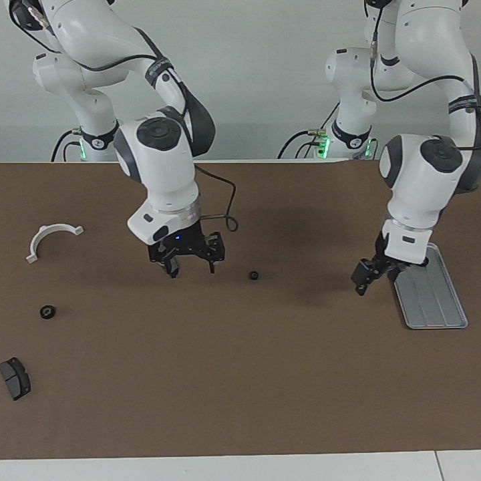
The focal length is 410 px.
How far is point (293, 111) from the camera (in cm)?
186.8
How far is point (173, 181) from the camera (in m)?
0.639
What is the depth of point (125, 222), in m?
1.106
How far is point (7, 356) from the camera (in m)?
0.883
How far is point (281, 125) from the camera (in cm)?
193.6
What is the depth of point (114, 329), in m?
0.925
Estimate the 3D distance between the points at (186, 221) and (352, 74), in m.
0.706
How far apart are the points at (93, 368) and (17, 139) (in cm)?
147.7
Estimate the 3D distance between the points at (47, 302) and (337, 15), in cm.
140.1
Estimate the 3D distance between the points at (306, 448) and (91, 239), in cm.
70.6
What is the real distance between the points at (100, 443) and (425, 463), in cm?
62.1
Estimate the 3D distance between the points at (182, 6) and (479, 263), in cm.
128.8
